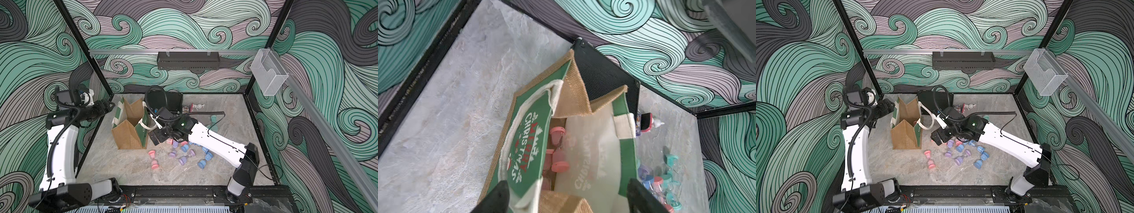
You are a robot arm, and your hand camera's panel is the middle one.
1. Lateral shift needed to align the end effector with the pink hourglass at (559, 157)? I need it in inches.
0.9 to the left
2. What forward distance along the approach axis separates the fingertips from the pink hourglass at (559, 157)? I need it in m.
0.207
